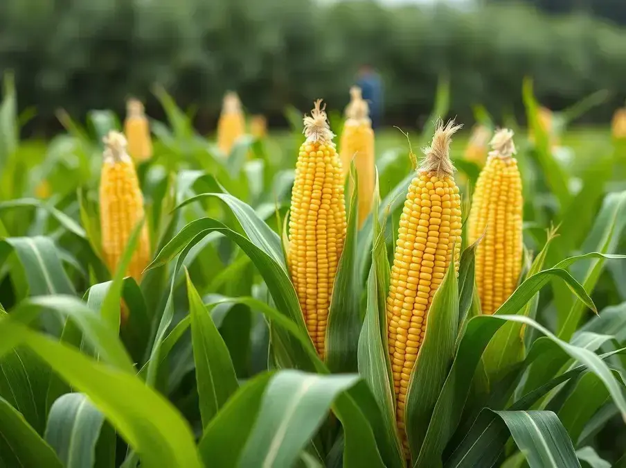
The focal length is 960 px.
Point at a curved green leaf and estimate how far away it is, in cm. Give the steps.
Position in the image: (209, 359)
Edge pixels: (187, 273), (216, 413)
Apparent size = sqrt((216 - 187)^2 + (413 - 273)^2) = 143 px
Physical size ≈ 10.0 cm
Distance = focal length * physical size / apparent size = 960 * 10.0 / 143 = 67.1 cm
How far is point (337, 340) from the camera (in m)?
0.721
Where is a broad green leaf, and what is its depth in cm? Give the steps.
Position in the image: (432, 361)
Edge pixels: (413, 458), (453, 258)
Apparent size = sqrt((453 - 413)^2 + (458 - 258)^2) = 204 px
Physical size ≈ 14.2 cm
Distance = focal length * physical size / apparent size = 960 * 14.2 / 204 = 66.8 cm
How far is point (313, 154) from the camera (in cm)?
72.0
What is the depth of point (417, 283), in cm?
67.0
